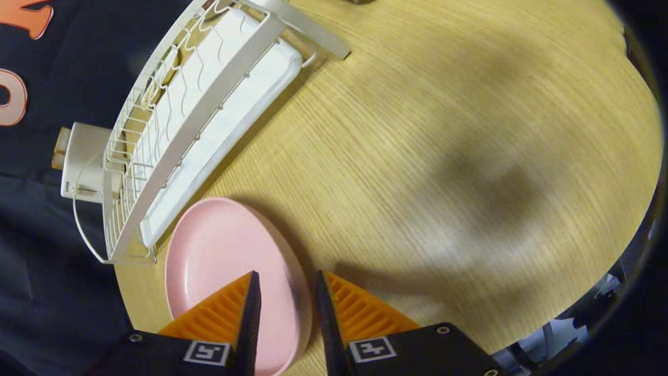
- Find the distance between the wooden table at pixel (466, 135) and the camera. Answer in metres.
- About 0.131 metres from the camera.
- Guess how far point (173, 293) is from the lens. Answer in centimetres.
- 21.9 centimetres from the camera.
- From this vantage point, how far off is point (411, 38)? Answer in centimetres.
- Its depth is about 14.5 centimetres.
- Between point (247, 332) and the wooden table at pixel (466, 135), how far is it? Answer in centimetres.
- 15.0 centimetres or so.
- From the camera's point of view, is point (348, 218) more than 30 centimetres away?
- no
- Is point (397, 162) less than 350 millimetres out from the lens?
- yes
